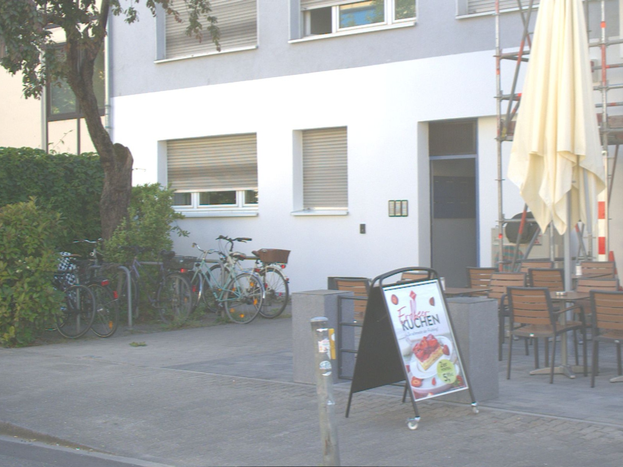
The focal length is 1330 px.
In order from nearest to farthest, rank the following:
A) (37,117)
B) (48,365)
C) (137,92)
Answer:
1. (48,365)
2. (137,92)
3. (37,117)

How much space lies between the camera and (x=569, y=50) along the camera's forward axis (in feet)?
43.7

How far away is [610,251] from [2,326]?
7030 mm

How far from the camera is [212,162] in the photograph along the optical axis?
24.0 metres

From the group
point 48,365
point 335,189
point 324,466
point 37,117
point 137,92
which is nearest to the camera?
point 324,466

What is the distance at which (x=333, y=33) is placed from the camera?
2292 cm

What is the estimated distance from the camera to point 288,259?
723 inches

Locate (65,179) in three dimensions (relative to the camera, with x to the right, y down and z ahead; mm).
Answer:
(-3633, -790, 19688)

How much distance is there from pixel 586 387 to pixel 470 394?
1918 millimetres

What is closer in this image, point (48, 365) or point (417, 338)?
point (417, 338)

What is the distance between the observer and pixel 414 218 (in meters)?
20.4

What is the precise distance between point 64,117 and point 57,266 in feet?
39.1

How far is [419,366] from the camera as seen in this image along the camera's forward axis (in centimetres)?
1004

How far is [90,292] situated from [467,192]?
291 inches

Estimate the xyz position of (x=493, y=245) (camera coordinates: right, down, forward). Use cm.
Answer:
(269, 18, 1978)

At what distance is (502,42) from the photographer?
63.4 ft

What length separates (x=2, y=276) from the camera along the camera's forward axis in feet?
50.8

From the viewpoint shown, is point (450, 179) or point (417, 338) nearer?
point (417, 338)

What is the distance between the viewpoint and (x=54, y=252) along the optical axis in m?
15.8

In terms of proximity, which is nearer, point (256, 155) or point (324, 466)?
point (324, 466)

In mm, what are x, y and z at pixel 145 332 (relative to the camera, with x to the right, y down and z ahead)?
(-2121, 1262, 17063)

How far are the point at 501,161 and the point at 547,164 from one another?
6147 millimetres

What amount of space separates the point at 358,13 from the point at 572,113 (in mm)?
10785
